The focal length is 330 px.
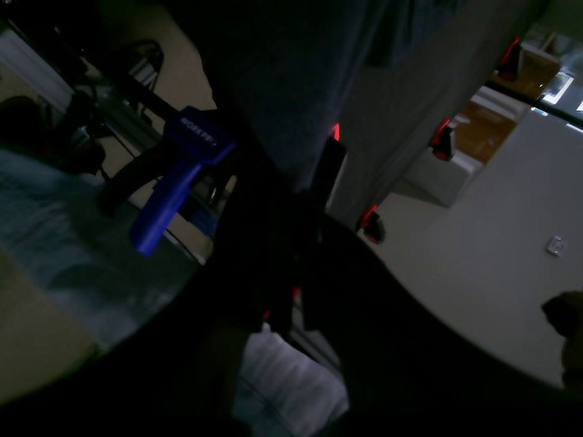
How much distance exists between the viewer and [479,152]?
6.050 feet

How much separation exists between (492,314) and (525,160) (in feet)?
2.950

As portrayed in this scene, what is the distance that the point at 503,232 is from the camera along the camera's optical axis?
1.774m

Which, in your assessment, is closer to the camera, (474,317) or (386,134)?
(386,134)

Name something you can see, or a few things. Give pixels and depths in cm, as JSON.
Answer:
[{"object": "blue clamp", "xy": [173, 176], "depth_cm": 24.2}]

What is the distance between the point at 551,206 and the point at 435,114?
68.94 inches

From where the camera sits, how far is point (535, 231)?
1745 millimetres

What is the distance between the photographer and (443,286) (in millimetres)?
1739

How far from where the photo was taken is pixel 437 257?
5.901 ft

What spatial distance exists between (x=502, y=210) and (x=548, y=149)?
0.471 m

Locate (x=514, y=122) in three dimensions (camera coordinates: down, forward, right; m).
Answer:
(-0.547, 1.886, 1.268)

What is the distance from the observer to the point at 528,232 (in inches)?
68.93

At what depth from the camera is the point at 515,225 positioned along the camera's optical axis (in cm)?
177.4

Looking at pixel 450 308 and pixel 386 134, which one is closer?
pixel 386 134

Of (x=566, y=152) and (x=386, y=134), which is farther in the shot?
(x=566, y=152)

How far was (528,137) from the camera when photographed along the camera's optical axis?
192.1 cm

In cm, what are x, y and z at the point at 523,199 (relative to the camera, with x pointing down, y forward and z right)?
(-10.1, 181.2, 126.4)

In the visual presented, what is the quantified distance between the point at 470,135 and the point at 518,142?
0.300 meters
